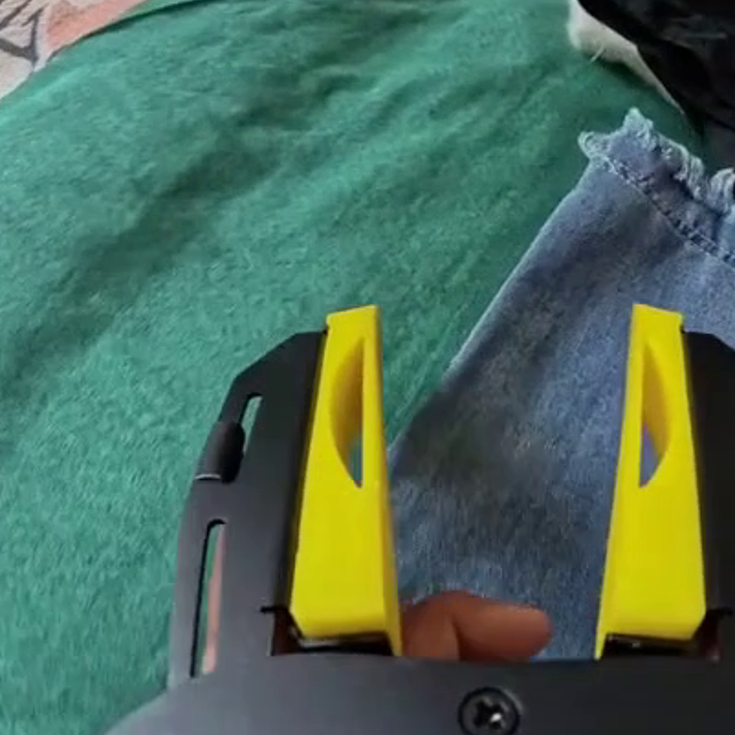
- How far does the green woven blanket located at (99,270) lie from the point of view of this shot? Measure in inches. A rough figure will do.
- approximately 10 inches
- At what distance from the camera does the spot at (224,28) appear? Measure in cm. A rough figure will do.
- approximately 32 centimeters
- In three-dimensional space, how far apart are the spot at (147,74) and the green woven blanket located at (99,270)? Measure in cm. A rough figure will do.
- approximately 15 centimeters
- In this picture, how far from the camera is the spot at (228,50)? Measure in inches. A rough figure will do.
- approximately 12 inches
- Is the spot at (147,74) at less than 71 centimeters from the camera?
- yes
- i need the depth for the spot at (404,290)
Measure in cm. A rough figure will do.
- approximately 25 centimeters
